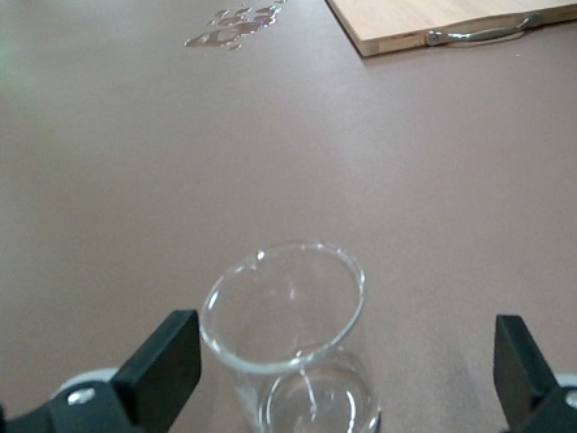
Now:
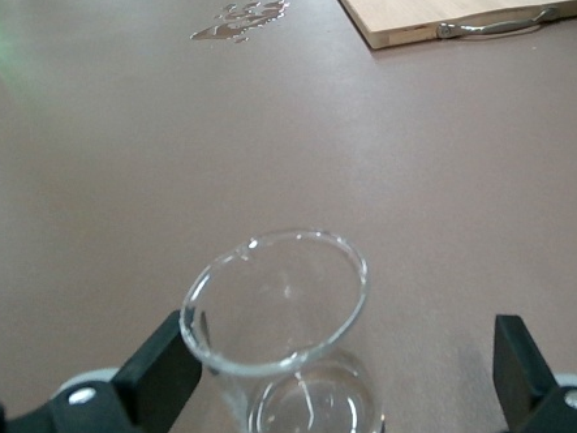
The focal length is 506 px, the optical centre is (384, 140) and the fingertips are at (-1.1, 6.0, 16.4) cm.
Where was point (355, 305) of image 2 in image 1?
[355, 308]
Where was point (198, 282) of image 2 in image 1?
[213, 291]
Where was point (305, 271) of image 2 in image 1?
[308, 279]
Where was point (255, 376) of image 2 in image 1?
[265, 373]
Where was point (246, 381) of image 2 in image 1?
[256, 378]
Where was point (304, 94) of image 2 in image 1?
[297, 102]
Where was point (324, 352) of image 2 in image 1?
[328, 352]
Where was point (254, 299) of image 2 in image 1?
[262, 304]
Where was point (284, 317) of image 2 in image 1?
[289, 320]
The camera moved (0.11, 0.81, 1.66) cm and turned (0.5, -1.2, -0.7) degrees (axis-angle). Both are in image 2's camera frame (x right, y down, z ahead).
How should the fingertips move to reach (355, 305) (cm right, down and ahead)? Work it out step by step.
Same point in image 1: (355, 308)
Lens distortion: small
Without the rotation = (355, 308) rotated by (-0.5, 1.2, 0.7) degrees = (363, 312)
Disparity in x = 363 − 355 = 8 px, too small to triangulate
Depth ≈ 19.2 cm
Right of the camera = (x − centre x) × depth / focal length = (355 − 384) × 19.2 / 506 = -1.1 cm
Down from the camera = (y − centre y) × depth / focal length = (305 − 140) × 19.2 / 506 = 6.3 cm
Offset = (right, down, depth) − fingertips = (-1.1, 6.3, 19.2) − (-1.1, 6.0, 16.4) = (0.0, 0.3, 2.8) cm
Would the fingertips close on that exact spot? no
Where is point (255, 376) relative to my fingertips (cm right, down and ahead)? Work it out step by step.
Same point in image 1: (265, 373)
Lens distortion: small, but the point shifts too little to triangulate reliably
Depth ≈ 14.5 cm
Right of the camera = (x − centre x) × depth / focal length = (255 − 384) × 14.5 / 506 = -3.7 cm
Down from the camera = (y − centre y) × depth / focal length = (376 − 140) × 14.5 / 506 = 6.8 cm
Offset = (right, down, depth) − fingertips = (-3.7, 6.8, 14.5) − (-1.1, 6.0, 16.4) = (-2.6, 0.8, -1.9) cm
Would the fingertips close on that exact spot? maybe
